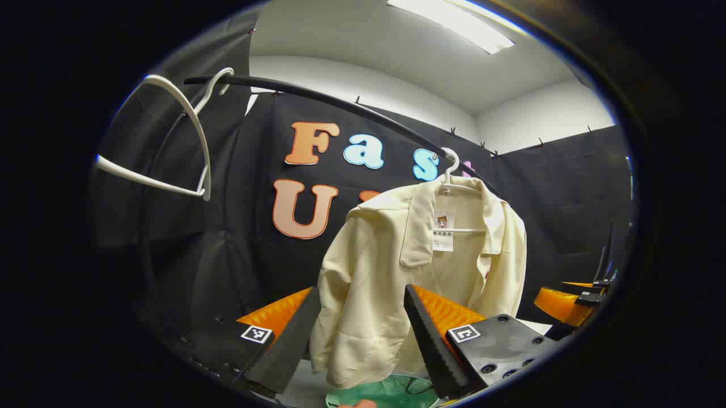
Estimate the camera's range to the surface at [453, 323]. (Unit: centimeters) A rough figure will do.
8 centimeters

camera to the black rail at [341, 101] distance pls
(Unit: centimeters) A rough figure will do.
21 centimeters

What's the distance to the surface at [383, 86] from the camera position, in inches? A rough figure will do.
55 inches

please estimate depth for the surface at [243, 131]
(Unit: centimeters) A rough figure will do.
79 centimeters

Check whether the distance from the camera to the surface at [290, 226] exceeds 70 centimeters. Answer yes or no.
yes

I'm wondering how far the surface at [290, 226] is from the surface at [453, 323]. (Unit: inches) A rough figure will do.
35 inches

